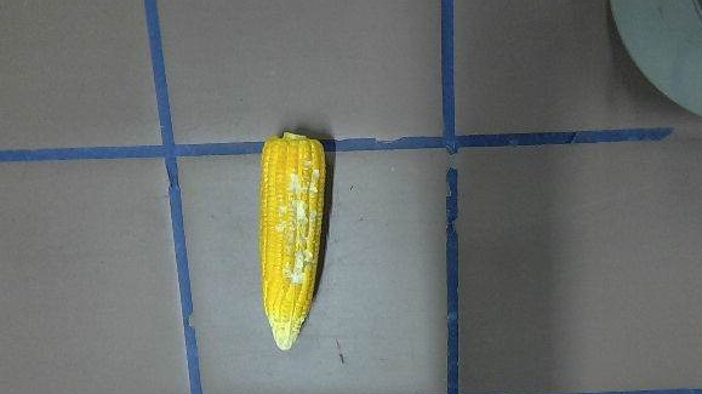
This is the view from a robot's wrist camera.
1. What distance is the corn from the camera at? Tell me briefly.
430 millimeters from the camera.
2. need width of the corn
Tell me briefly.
46 millimeters, roughly.
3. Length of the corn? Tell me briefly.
Maybe 174 millimeters.
